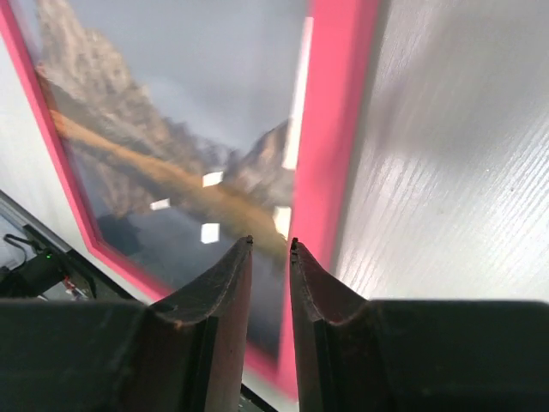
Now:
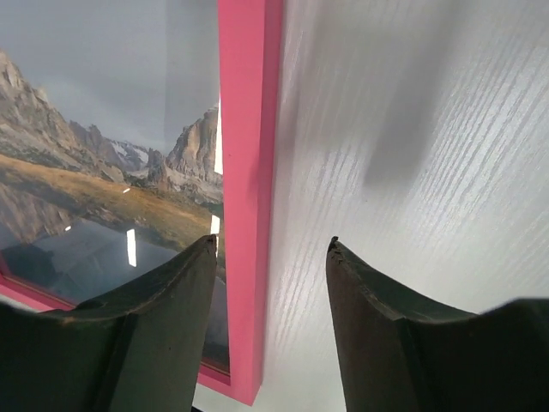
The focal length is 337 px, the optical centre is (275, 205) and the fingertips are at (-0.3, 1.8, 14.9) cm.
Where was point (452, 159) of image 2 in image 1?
[543, 179]
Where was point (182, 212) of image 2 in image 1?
[253, 209]
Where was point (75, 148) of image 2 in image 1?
[166, 140]
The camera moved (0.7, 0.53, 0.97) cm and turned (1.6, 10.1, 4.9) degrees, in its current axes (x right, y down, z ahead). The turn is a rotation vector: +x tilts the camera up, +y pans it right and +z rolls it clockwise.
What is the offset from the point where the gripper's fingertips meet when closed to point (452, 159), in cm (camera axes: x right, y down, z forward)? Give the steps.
In image 1: (543, 179)
Lens distortion: small
Without the rotation = (543, 179) rotated by (-1.6, -10.1, -4.9) degrees = (454, 173)
Shift in y = 173 - 159 = 14 px
Pixels from centre = 173 - 205 = -32 px
Depth = (focal length * move down - pixels from centre * move ahead) / shift = (337 * 0.53 - (-32) * 0.97) / 14 = (178.61 - (-31.04)) / 14 = 209.65 / 14 = 15.0 cm
Right of the camera = (x - centre x) * depth / focal length = (452 - 275) * 15.0 / 337 = 7.9 cm
Down from the camera = (y - centre y) * depth / focal length = (159 - 205) * 15.0 / 337 = -2.0 cm
From the fingertips = (right, down, depth) - fingertips = (7.9, -2.0, 15.0) - (-0.3, 1.8, 14.9) = (8.2, -3.8, 0.1) cm
Is that point where the fingertips would close? no
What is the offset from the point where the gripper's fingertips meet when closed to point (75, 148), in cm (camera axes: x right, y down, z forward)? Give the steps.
In image 1: (166, 140)
Lens distortion: small, but there's too little parallax to triangulate reliably
Estimated depth ≈ 22.3 cm
Right of the camera ≈ -13.4 cm
Down from the camera ≈ -3.9 cm
From the fingertips = (right, down, depth) - fingertips = (-13.4, -3.9, 22.3) - (-0.3, 1.8, 14.9) = (-13.1, -5.7, 7.4) cm
Is that point where the fingertips would close? no
